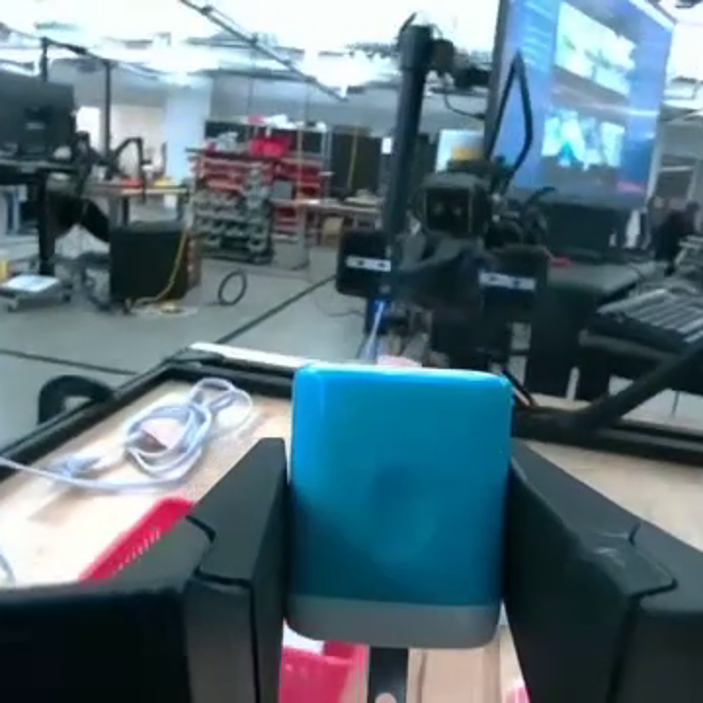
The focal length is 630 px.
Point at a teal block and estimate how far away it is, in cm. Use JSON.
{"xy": [401, 496], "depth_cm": 8.6}
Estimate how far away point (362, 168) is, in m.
5.17
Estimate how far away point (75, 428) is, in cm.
60.9
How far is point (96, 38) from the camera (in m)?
4.89
